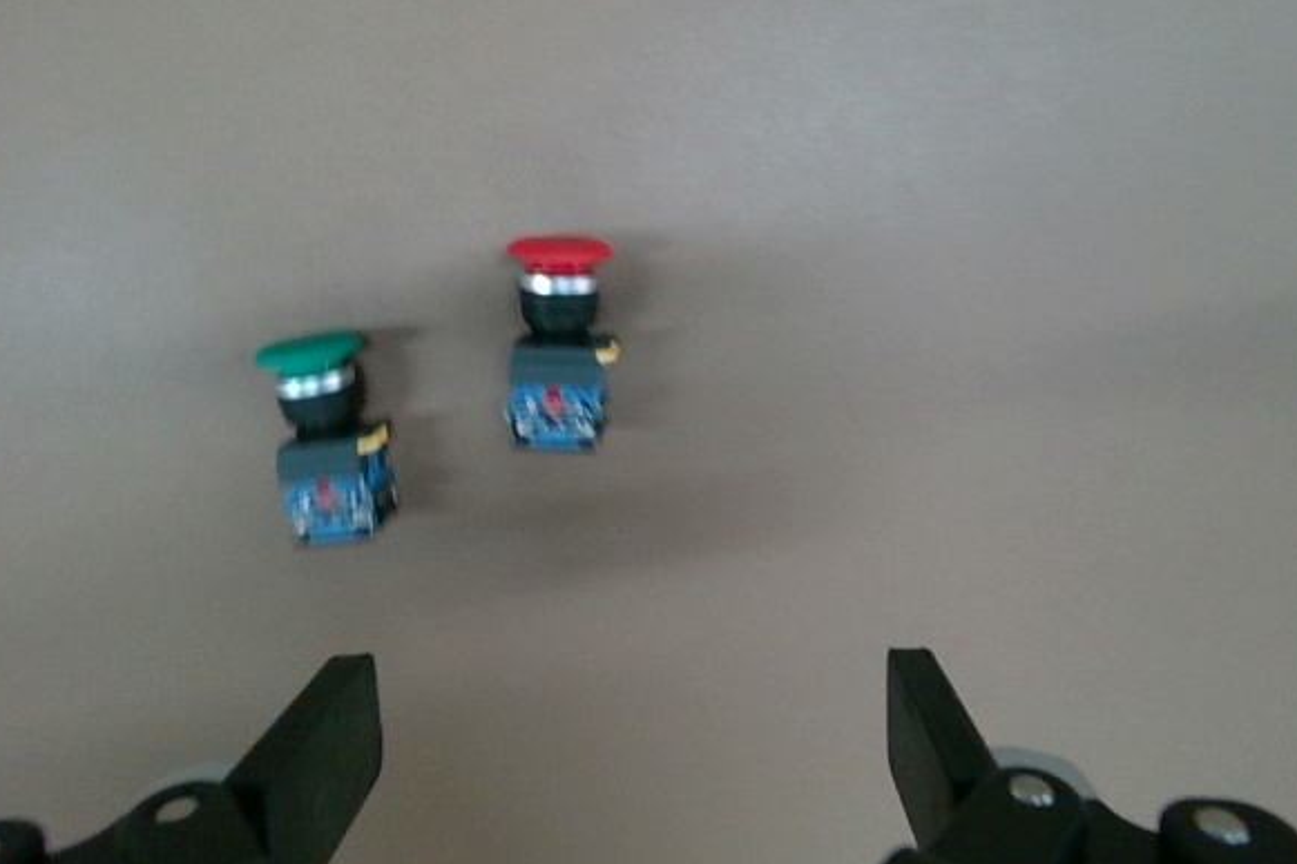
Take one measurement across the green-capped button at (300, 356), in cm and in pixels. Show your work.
Real size ≈ 3.9 cm
Edges: (258, 364), (363, 346)
Size in the image = √((363 − 258)² + (364 − 346)²) = 107 px
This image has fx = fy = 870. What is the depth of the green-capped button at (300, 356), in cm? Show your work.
Distance = focal length × real size / size in the image = 870 × 3.9 / 107 = 31.7 cm
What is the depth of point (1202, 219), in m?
0.342
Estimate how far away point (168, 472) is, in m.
0.365
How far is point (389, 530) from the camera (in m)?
0.369
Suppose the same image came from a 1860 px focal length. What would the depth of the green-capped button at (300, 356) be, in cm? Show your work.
Distance = focal length × real size / size in the image = 1860 × 3.9 / 107 = 67.8 cm
